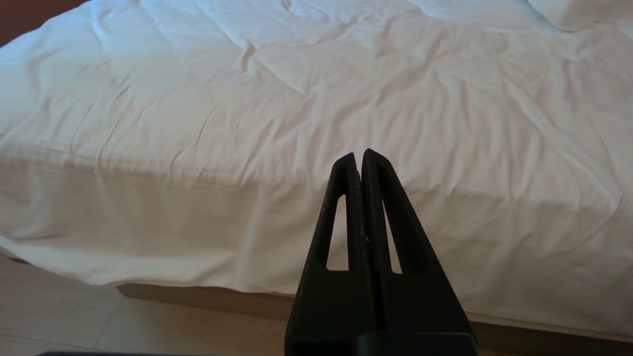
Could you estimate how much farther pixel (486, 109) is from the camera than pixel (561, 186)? Around 0.073m
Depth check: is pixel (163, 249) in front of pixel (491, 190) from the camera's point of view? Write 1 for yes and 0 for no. 0
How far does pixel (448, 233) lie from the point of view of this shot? Around 0.421m
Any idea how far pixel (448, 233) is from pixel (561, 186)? Around 0.135m
